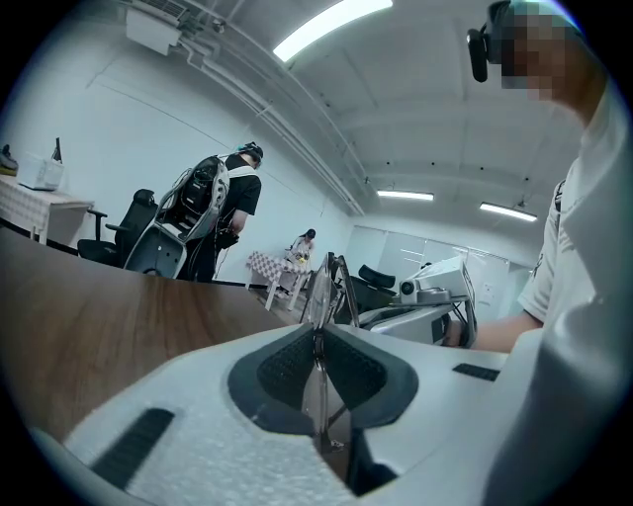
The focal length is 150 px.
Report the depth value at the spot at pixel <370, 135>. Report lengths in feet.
8.6
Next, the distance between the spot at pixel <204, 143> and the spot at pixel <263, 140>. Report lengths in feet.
3.3
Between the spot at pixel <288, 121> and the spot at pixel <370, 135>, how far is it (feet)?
5.6
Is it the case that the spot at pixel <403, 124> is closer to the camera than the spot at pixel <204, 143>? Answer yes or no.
No
